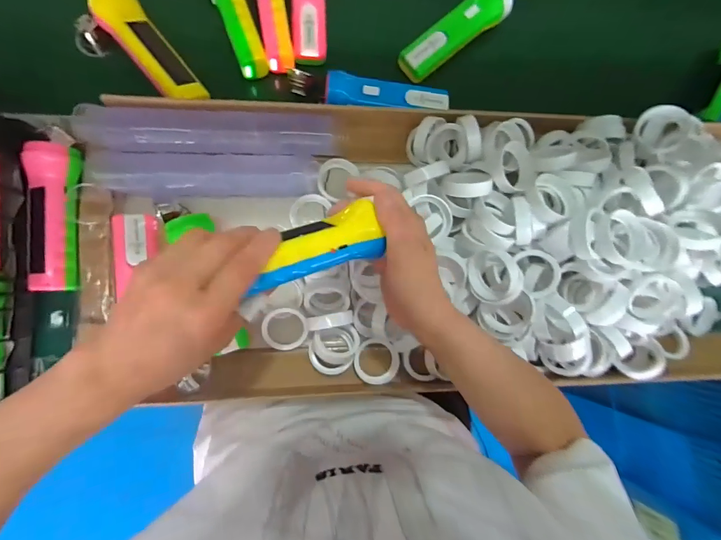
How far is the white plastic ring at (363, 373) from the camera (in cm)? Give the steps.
Opposite edges: (376, 338), (376, 385)
Physical size: about 5.7 cm
Size in the image = 385 - 338 = 47 px
Focal length: about 370 px
Depth = focal length * physical size / size in the image = 370 * 5.7 / 47 = 44.9 cm
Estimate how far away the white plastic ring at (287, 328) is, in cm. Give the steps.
Opposite edges: (260, 329), (308, 329)
Physical size: about 5.6 cm
Size in the image = 308 - 260 = 48 px
Depth = focal length * physical size / size in the image = 370 * 5.6 / 48 = 43.2 cm
